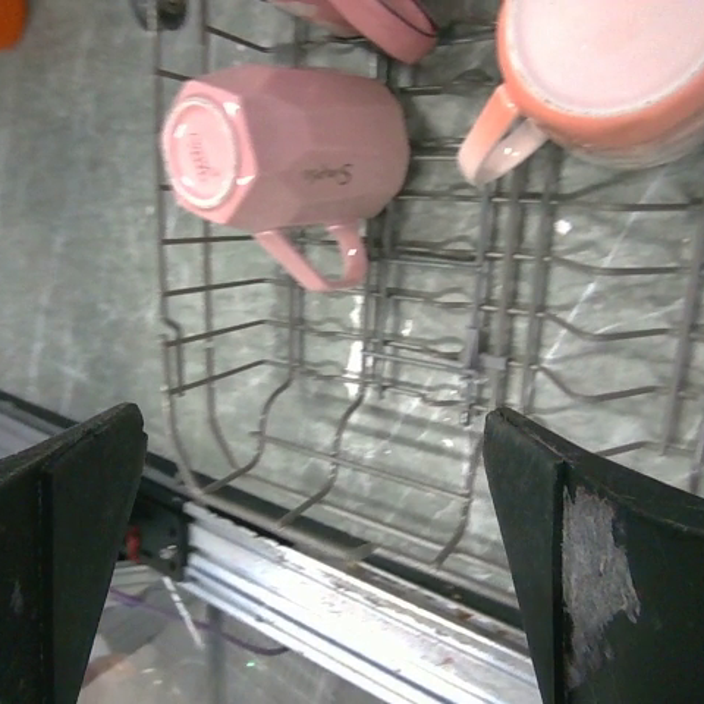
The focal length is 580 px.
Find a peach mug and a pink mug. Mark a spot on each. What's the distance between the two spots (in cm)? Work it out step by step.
Peach mug: at (628, 81), depth ≈ 18.5 cm
Pink mug: at (273, 150), depth ≈ 24.3 cm
Offset in the image plane ≈ 12.1 cm
Depth offset = 24.3 - 18.5 = 5.8 cm
Distance = sqrt(offset in the image plane^2 + depth offset^2) = sqrt(12.1^2 + 5.8^2) = 13.4 cm
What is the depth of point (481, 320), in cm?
32.6
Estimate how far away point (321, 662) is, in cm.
44.6
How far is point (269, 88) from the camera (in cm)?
24.5
